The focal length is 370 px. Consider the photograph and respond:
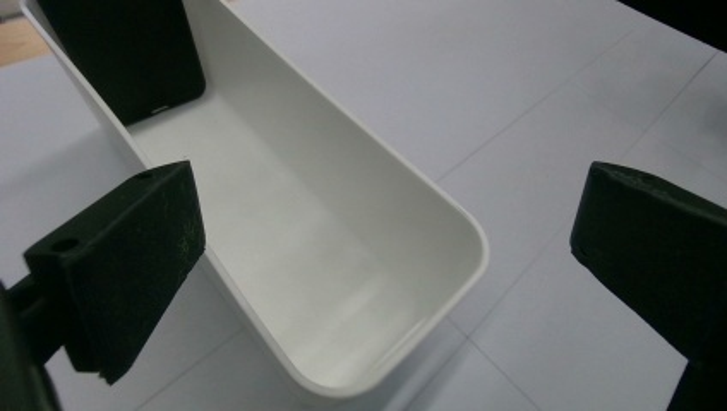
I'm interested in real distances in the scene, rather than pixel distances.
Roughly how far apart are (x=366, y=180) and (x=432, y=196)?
4.8 cm

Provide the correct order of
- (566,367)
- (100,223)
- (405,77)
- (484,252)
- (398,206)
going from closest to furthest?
1. (100,223)
2. (484,252)
3. (398,206)
4. (566,367)
5. (405,77)

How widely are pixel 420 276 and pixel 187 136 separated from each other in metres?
0.20

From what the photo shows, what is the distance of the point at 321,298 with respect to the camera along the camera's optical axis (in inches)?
8.96

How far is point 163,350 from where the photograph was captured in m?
0.20

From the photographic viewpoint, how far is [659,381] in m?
0.23

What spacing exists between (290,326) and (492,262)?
5.68 inches

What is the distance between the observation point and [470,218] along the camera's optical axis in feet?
0.53

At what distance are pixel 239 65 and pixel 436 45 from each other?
0.24m

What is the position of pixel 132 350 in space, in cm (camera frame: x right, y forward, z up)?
(-4.1, 6.6, -2.6)

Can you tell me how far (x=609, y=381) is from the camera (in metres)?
0.23

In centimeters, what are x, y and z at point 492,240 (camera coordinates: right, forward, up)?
(9.5, 27.2, -2.5)

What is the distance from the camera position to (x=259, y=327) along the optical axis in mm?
125

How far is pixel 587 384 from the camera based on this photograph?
22.4 centimetres

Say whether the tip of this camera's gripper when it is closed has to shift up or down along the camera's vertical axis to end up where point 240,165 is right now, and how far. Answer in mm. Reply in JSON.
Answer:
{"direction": "up", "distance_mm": 25}

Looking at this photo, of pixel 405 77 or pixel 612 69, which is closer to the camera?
pixel 405 77

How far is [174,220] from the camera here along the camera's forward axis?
0.260 ft

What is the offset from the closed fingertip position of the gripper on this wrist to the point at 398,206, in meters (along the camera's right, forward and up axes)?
(0.014, 0.088, -0.005)

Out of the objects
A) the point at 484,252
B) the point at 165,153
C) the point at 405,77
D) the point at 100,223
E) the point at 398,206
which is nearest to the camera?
the point at 100,223

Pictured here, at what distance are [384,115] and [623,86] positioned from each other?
0.939 ft

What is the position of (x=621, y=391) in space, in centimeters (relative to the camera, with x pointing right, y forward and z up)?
(15.7, 22.5, -11.3)

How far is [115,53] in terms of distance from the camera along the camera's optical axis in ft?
0.80

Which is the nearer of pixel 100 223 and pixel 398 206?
pixel 100 223

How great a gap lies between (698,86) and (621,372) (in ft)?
1.28

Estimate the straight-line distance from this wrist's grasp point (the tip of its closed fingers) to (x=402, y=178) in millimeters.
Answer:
75

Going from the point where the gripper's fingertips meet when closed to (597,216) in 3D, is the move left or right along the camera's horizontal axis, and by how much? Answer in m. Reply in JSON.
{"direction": "right", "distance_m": 0.046}

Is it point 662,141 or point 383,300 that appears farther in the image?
point 662,141
